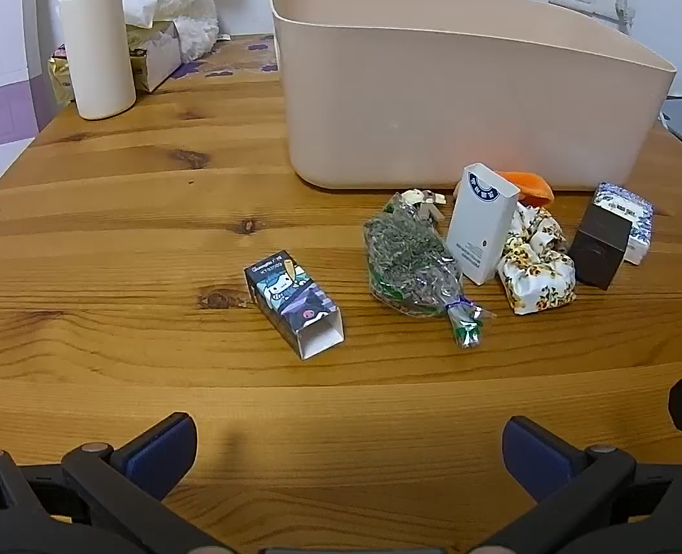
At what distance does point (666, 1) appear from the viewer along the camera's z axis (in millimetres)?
598

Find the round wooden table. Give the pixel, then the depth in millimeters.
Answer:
[93,243], 283 millimeters

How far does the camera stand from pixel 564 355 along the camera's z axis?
0.226 metres

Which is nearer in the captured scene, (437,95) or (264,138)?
(437,95)

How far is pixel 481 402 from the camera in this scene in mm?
206

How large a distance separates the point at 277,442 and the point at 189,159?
25.3 cm

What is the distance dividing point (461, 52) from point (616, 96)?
0.119 m

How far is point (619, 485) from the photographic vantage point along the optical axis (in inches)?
2.93

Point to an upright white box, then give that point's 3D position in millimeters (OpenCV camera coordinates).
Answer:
(481, 231), at (73, -24, 244)

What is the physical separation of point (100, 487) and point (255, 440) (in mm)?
119

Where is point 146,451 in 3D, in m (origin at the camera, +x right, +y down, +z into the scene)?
(-0.049, 0.043, 0.107)

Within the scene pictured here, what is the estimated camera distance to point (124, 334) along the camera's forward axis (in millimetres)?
229

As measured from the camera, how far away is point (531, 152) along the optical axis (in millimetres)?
303

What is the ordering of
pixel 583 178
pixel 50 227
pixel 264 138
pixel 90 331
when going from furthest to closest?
pixel 264 138
pixel 583 178
pixel 50 227
pixel 90 331

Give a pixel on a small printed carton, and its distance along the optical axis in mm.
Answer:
(293, 302), 216 mm

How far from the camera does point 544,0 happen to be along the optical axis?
0.625 m

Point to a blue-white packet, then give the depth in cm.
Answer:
(626, 211), 28.7 cm

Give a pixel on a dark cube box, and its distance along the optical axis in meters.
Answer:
(599,246), 0.249 meters

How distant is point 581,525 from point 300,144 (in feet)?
0.911

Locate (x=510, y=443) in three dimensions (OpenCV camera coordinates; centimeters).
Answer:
(4.9, 4.8, 12.8)

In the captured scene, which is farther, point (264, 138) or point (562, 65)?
point (264, 138)

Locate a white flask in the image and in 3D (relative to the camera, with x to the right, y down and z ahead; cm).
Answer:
(96,51), at (-23.5, -21.9, 38.3)

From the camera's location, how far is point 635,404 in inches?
7.96
